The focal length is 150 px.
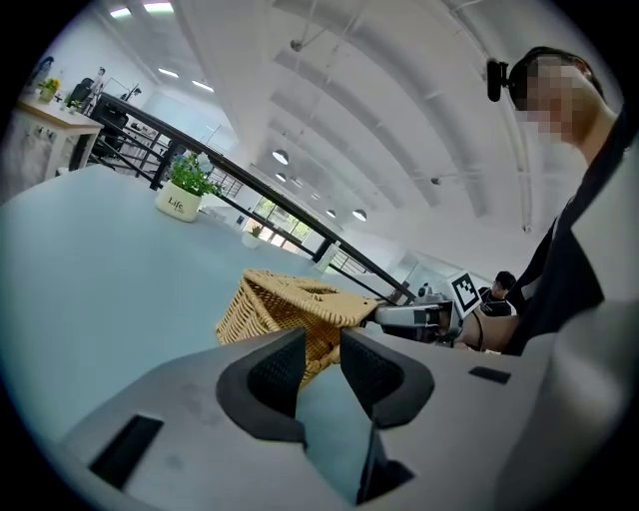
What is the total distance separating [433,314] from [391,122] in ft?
12.705

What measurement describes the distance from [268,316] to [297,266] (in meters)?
0.564

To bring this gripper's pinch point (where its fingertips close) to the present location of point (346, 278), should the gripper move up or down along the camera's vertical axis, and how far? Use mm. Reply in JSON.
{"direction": "down", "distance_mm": 166}

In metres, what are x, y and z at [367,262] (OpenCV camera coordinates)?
(0.416, 0.075, 1.335)

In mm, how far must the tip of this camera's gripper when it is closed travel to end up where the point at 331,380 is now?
171

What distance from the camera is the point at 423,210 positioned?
13.927 ft

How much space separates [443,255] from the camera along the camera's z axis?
3131 mm

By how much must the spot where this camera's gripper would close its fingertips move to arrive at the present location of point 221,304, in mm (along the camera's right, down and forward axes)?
(-163, 24, 92)

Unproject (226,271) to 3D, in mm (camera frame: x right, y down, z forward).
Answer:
(-202, 36, 286)

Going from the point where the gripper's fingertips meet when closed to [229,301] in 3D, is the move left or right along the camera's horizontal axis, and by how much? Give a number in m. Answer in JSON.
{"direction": "left", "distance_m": 0.161}

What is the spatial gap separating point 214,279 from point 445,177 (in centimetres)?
424.3

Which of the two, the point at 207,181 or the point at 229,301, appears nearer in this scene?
the point at 229,301

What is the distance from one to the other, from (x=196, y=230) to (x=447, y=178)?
13.923ft

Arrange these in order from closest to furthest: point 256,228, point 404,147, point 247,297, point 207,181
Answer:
1. point 247,297
2. point 207,181
3. point 256,228
4. point 404,147

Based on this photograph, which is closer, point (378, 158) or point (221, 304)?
point (221, 304)

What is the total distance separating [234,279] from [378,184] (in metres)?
5.381

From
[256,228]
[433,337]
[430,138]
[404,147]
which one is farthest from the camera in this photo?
[404,147]

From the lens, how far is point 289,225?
7.443m

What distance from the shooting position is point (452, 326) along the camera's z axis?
0.165 metres

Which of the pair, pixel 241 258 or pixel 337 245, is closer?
pixel 241 258

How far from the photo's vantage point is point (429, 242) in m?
3.622

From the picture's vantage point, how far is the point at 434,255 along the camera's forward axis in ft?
10.971

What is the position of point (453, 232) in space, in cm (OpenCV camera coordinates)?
(335.6, -58.0, 311.9)

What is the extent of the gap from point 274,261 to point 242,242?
13.5 cm

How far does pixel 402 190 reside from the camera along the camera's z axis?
13.529 ft

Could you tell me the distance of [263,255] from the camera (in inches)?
20.87

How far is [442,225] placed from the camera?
3.472m
